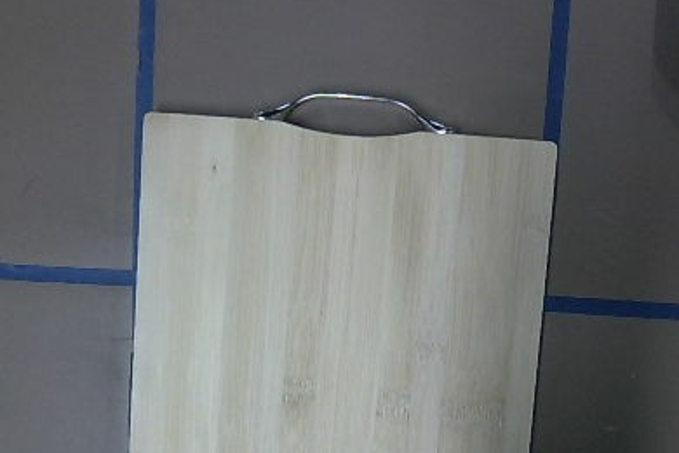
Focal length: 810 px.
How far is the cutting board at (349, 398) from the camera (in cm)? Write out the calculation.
Real size ≈ 24.2 cm
Edge pixels: (133, 382), (531, 413)
Size in pixels = √((531 − 133)² + (413 − 382)²) = 399 px
Distance = focal length × real size / size in pixels = 810 × 24.2 / 399 = 49.1 cm
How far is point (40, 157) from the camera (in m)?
0.489
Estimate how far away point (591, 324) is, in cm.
48.6
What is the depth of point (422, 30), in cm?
47.2
